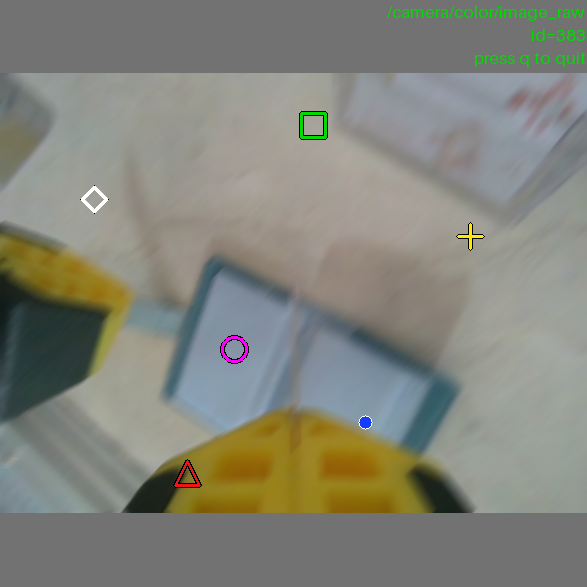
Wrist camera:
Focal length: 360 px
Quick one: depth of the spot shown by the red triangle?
From the lens, the spot shown by the red triangle is about 0.062 meters away.
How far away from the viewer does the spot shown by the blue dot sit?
By my estimate, the spot shown by the blue dot is 0.182 meters from the camera.
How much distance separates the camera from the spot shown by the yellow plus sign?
Measured from the camera, the spot shown by the yellow plus sign is 0.176 meters away.
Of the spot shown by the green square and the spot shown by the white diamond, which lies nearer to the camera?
Measured from the camera, the closer of the spot shown by the green square and the spot shown by the white diamond is the spot shown by the green square.
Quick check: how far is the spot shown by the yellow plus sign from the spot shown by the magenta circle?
The distance separating the spot shown by the yellow plus sign and the spot shown by the magenta circle is roughly 0.143 meters.
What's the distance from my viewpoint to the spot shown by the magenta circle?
The camera sees the spot shown by the magenta circle at a depth of 0.217 meters.
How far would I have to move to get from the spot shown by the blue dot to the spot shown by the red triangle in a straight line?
The Euclidean distance from the spot shown by the blue dot to the spot shown by the red triangle measures 0.137 meters.
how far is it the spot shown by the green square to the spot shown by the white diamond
The distance separating the spot shown by the green square and the spot shown by the white diamond is roughly 0.165 meters.
